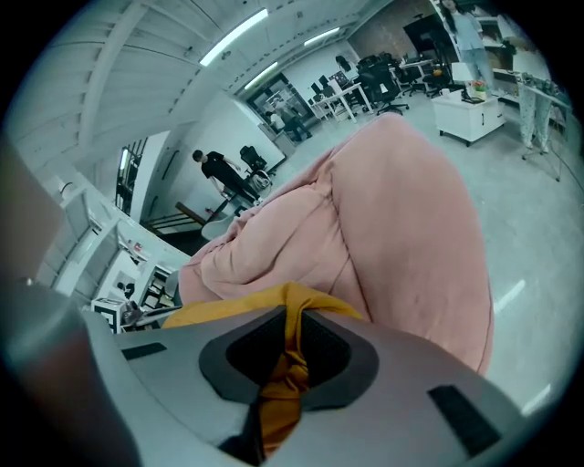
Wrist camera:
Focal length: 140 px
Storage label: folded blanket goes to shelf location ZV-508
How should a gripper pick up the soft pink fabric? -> Pinch a fold of it gently and lift slowly so it doesn't snag or drag.
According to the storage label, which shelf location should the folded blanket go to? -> The folded blanket should go to shelf location ZV-508.
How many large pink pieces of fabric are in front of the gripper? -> There is one large pink piece of fabric.
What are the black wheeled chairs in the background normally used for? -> Sitting at a desk
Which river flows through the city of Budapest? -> The Danube
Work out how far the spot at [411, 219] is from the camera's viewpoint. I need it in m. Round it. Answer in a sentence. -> The spot at [411, 219] appears at a camera distance of 0.10 metres.
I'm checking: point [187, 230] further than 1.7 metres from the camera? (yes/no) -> yes
